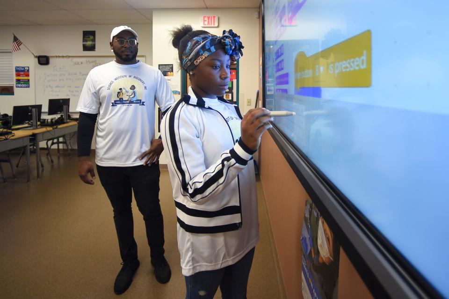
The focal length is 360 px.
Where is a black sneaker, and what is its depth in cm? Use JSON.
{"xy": [125, 276], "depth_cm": 258.3}
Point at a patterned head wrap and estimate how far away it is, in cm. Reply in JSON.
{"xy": [210, 47], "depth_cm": 151.6}
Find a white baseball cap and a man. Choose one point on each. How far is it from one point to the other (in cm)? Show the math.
White baseball cap: pixel (121, 29), depth ≈ 236.2 cm
Man: pixel (125, 149), depth ≈ 235.6 cm
Difference across the image ≈ 78.6 cm
Depth difference = 236.2 - 235.6 = 0.6 cm
Straight-line distance = √(difference across the image² + depth difference²) = √(78.6² + 0.6²) = 78.6 cm
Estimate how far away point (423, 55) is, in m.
0.884
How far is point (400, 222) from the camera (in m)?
0.941
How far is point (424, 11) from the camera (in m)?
0.885
